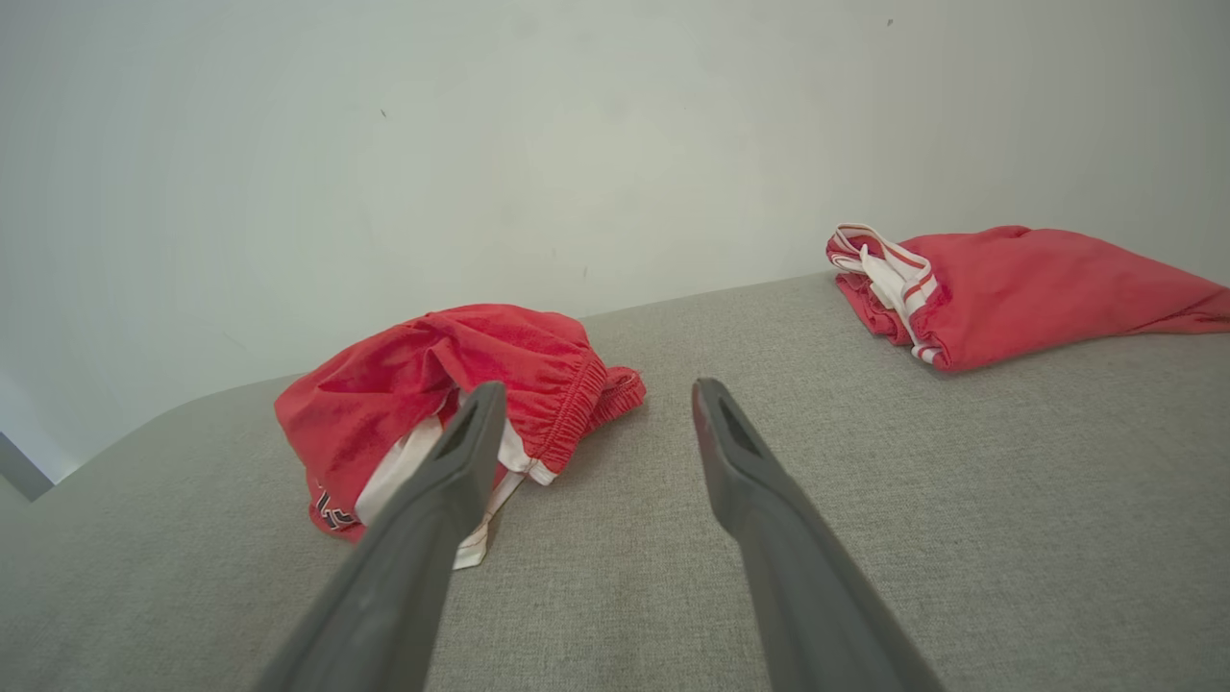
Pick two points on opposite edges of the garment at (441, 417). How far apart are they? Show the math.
Actual size ≈ 17.0 cm
Edges: (327, 531), (547, 313)
Size in pixels = √((547 - 327)² + (531 - 313)²) = 310 px
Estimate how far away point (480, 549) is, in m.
0.229
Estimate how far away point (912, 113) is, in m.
0.510
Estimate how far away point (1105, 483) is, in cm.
18.9
